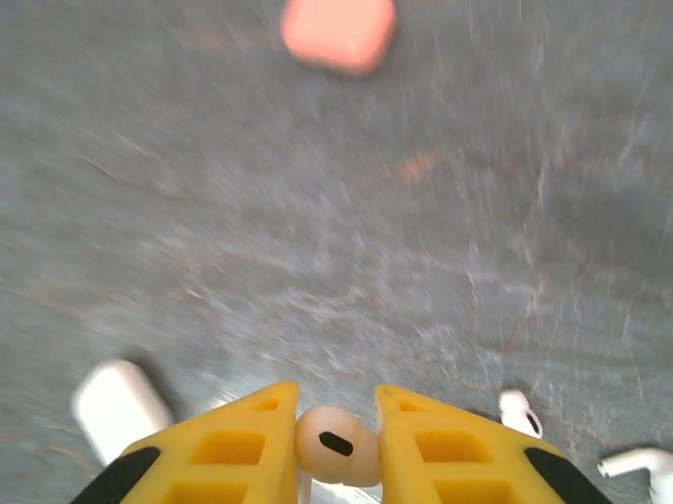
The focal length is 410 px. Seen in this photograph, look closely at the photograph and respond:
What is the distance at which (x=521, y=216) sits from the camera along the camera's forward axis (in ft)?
0.64

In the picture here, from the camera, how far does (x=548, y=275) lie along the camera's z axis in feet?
0.62

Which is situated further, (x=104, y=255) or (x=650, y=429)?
(x=104, y=255)

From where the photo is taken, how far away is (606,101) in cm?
19.1

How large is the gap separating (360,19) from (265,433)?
0.21 meters

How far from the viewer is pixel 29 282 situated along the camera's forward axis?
0.942 feet

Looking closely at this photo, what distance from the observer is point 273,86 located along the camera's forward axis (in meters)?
0.25

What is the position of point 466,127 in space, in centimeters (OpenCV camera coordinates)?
(6.4, -6.2, 20.9)

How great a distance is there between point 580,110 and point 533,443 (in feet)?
0.60

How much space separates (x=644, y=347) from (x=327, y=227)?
156mm

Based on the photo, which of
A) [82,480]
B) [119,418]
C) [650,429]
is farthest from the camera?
[82,480]

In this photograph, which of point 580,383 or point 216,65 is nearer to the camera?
point 580,383

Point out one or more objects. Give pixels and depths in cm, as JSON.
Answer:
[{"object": "earbud", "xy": [337, 446], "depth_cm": 8.2}]

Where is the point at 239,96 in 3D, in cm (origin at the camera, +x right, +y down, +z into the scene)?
(-6.3, -9.4, 25.3)

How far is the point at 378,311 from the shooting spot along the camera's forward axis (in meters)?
0.21

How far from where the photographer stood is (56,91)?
30.3 centimetres

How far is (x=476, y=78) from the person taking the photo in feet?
0.69

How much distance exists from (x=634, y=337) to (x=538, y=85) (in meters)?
0.12
